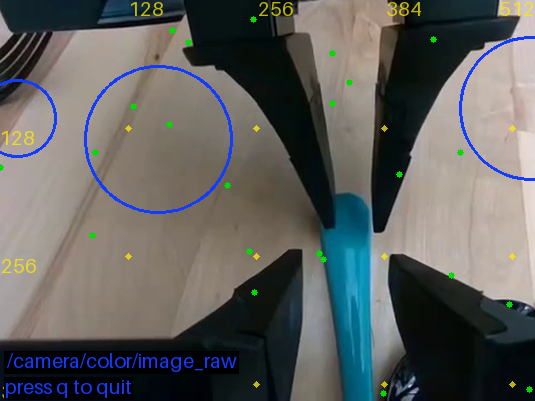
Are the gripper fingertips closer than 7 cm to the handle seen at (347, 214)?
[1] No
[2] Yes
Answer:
[2]
